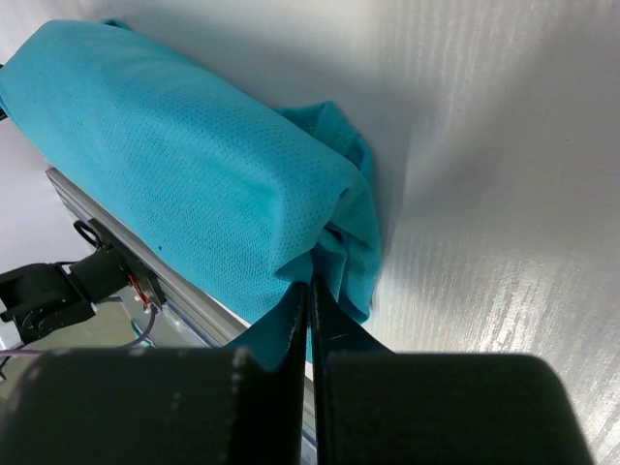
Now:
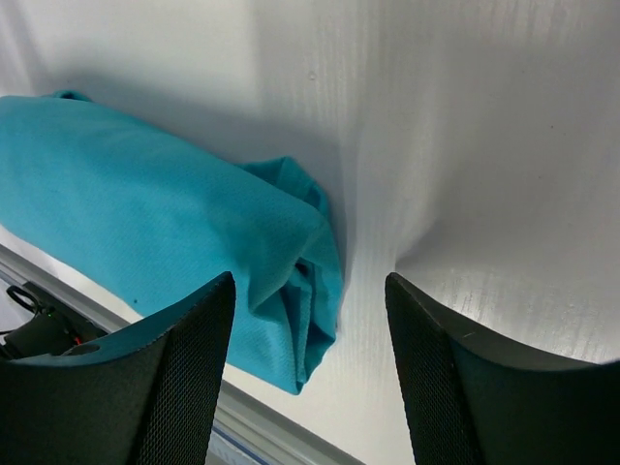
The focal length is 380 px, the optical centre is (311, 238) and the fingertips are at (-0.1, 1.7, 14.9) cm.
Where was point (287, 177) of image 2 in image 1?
[326, 126]
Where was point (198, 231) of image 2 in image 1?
[220, 175]
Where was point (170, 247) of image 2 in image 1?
[194, 191]
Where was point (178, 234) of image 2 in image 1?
[201, 178]
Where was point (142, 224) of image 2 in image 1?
[164, 163]
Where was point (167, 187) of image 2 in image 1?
[184, 123]
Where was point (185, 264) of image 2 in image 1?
[210, 212]
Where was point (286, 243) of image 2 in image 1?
[311, 200]
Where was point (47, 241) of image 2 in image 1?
[76, 176]
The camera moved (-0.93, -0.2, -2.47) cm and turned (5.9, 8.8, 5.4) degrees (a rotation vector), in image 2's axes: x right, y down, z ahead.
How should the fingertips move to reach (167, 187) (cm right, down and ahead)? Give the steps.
Same point in image 1: (184, 123)
Lens distortion: small
With the camera's turn undone = (184, 123) rotated by (-5.9, -8.8, -5.4) degrees = (110, 174)
Disparity in x = 110 - 167 = -57 px
Pixels from centre = 110 - 311 = -201 px
Depth = (focal length · move right - pixels from centre · move ahead) / disparity = (380 · (-0.93) - (-201) · (-2.47)) / (-57) = (-353.4 - 496.47) / (-57) = -849.87 / (-57) = 14.9 cm
Right of the camera = (x - centre x) · depth / focal length = (167 - 311) · 14.9 / 380 = -5.6 cm
Down from the camera = (y - centre y) · depth / focal length = (187 - 238) · 14.9 / 380 = -2.0 cm
From the fingertips = (right, down, depth) - fingertips = (-5.6, -2.0, 14.9) - (-0.1, 1.7, 14.9) = (-5.5, -3.7, 0.0) cm
Between the fingers? no
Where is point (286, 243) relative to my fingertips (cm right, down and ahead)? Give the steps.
Same point in image 1: (311, 200)
Lens distortion: small
With the camera's turn undone = (311, 200) rotated by (-5.9, -8.8, -5.4) degrees = (251, 242)
Disparity in x = 251 - 286 = -35 px
Pixels from centre = 251 - 311 = -60 px
Depth = (focal length · move right - pixels from centre · move ahead) / disparity = (380 · (-0.93) - (-60) · (-2.47)) / (-35) = (-353.4 - 148.2) / (-35) = -501.6 / (-35) = 14.3 cm
Right of the camera = (x - centre x) · depth / focal length = (286 - 311) · 14.3 / 380 = -0.9 cm
Down from the camera = (y - centre y) · depth / focal length = (243 - 238) · 14.3 / 380 = 0.2 cm
From the fingertips = (right, down, depth) - fingertips = (-0.9, 0.2, 14.3) - (-0.1, 1.7, 14.9) = (-0.8, -1.5, -0.6) cm
Between the fingers? maybe
